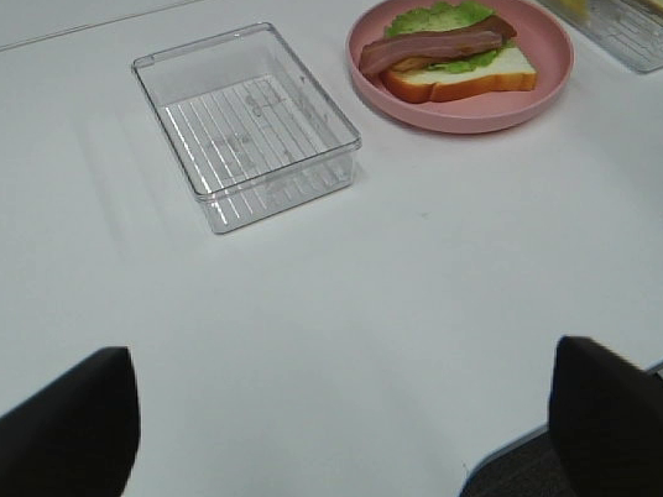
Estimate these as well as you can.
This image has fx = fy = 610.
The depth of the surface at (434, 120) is 0.516 meters.
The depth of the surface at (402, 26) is 0.591 meters.
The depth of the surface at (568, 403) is 0.113 meters.
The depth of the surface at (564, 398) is 0.115 meters.
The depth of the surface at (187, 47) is 0.542 meters.
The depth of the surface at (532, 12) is 0.594 meters.
